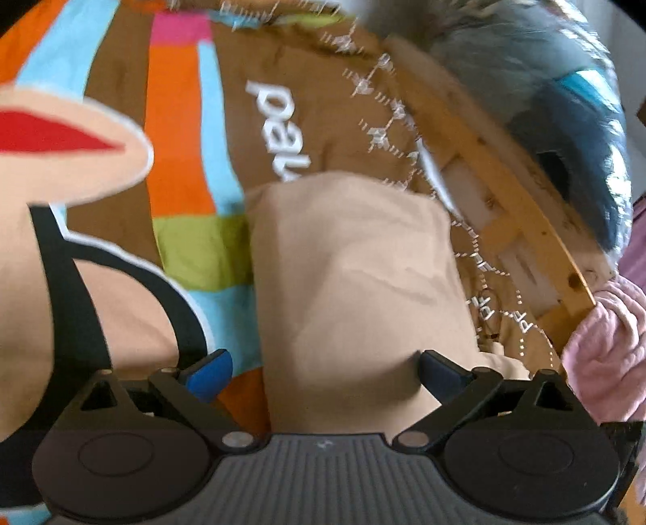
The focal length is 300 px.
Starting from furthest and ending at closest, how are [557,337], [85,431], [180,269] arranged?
[557,337], [180,269], [85,431]

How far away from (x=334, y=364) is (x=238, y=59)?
39.2 cm

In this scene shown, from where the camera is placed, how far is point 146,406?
8.3 cm

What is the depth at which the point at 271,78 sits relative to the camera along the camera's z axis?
1.136 feet

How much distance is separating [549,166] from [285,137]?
437 millimetres

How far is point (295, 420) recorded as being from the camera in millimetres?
141

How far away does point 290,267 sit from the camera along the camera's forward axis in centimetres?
17.4

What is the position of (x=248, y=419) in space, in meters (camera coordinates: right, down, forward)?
(-0.045, 0.079, 0.159)

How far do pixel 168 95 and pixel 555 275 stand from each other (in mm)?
619

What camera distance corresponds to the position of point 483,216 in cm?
50.7

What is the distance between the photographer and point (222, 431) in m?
0.063

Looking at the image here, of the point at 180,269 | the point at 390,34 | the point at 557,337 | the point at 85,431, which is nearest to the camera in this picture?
the point at 85,431

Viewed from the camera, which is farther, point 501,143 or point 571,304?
point 501,143

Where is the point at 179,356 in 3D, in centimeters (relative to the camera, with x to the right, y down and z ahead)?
(-7.8, 3.9, 14.5)

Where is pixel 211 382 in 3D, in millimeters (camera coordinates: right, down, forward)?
(-48, 42, 117)

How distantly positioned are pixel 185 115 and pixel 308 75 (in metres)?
0.232

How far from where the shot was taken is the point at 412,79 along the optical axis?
0.536 meters

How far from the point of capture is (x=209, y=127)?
259mm

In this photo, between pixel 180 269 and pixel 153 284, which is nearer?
pixel 153 284

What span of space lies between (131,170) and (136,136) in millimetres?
40

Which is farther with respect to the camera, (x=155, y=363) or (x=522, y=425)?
(x=155, y=363)

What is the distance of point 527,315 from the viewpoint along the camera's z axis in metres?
0.361

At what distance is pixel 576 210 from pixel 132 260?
0.620 meters
